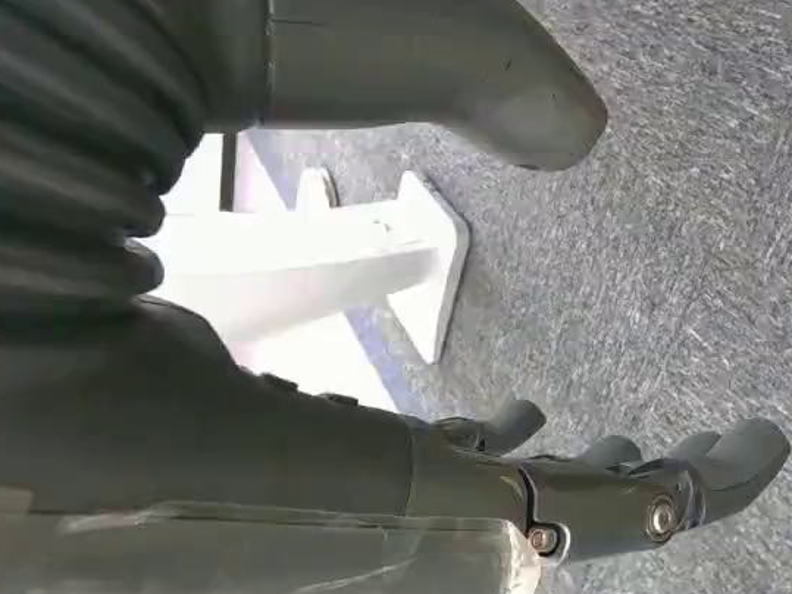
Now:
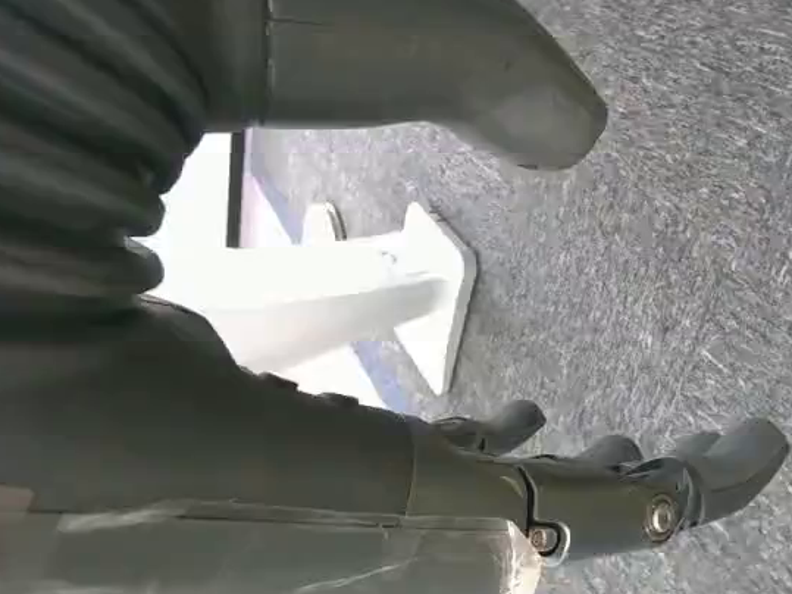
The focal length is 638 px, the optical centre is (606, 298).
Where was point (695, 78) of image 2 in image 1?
[690, 56]
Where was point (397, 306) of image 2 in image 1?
[390, 275]
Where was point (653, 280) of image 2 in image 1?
[642, 257]
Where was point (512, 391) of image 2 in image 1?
[501, 362]
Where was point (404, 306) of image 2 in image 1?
[397, 275]
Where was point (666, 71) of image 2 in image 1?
[662, 48]
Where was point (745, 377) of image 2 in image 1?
[729, 355]
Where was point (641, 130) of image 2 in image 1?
[635, 106]
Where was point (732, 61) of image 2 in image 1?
[728, 40]
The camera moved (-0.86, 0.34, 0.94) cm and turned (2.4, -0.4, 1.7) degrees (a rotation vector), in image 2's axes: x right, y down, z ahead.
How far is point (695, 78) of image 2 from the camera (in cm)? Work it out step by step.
In image 1: (690, 56)
Lens distortion: small
Without the rotation = (690, 56) rotated by (-2.4, 0.4, -1.7) degrees = (687, 84)
Shift in x = 687 − 695 = -8 px, too small to triangulate
Depth ≈ 69.9 cm
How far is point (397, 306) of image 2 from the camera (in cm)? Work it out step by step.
In image 1: (390, 275)
Lens distortion: small
Without the rotation = (390, 275) rotated by (-2.4, 0.4, -1.7) degrees = (395, 308)
Shift in x = 395 − 397 = -2 px, too small to triangulate
Depth ≈ 109.7 cm
